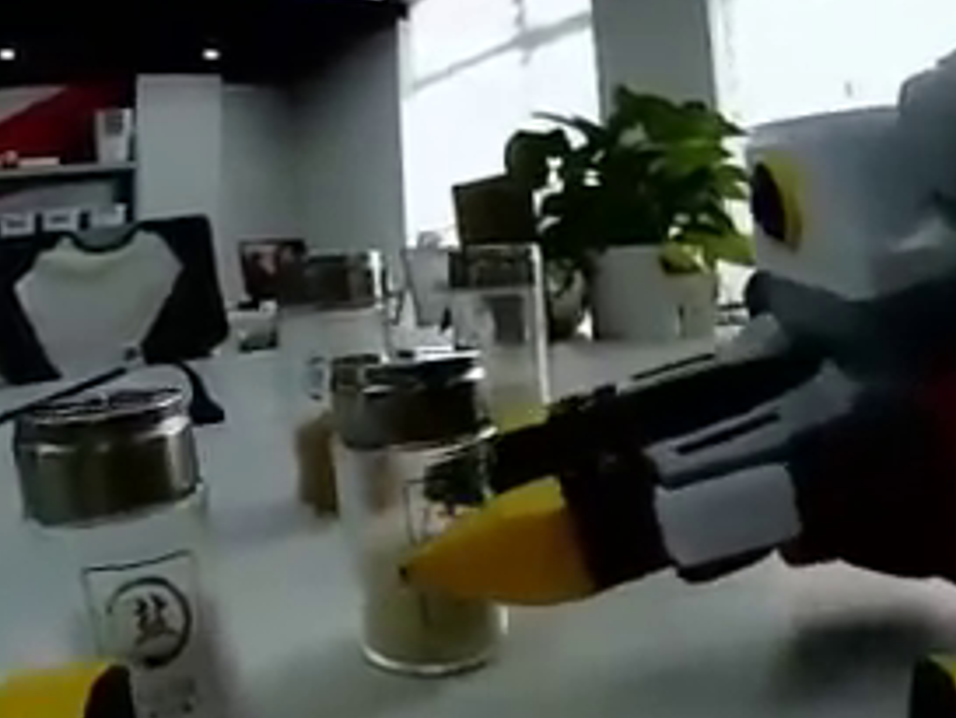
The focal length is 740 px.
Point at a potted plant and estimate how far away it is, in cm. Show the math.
Pixel: (632, 187)
Edge pixels: (607, 117), (693, 301)
Size in pixels = sqrt((693 - 607)^2 + (301 - 117)^2) = 203 px
Physical size ≈ 29.4 cm
Depth = focal length * physical size / size in pixels = 740 * 29.4 / 203 = 107.2 cm
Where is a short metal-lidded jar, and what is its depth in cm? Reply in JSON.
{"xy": [407, 415], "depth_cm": 18.2}
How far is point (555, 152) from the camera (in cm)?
105.6
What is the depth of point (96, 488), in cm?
12.9
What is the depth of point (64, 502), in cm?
12.6
